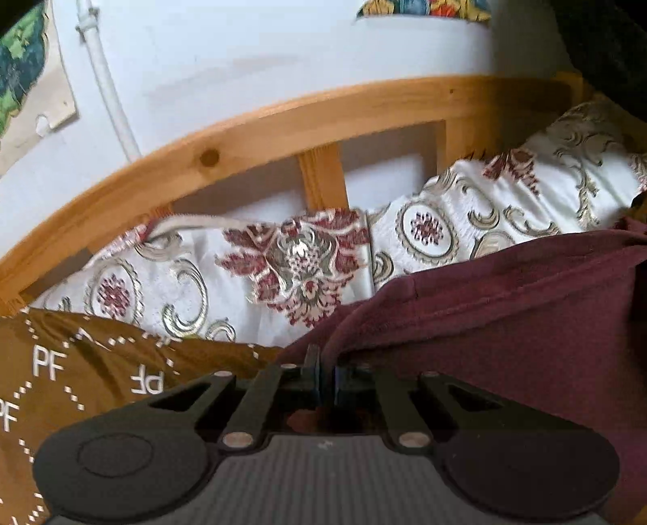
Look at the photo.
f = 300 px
I need the actual distance from the spot at [476, 472] to the spot at [526, 150], not the on-screen one.
=> approx. 39.7 centimetres
Judging from the image, how far is the spot at [221, 293] from the spot at [132, 83]?
=> approx. 26.2 centimetres
Looking at this photo, what's the depth of the spot at [526, 150]?
=> approx. 29.7 centimetres
Give the depth of the spot at [368, 84] relative to the camera.
=> approx. 26.6 centimetres
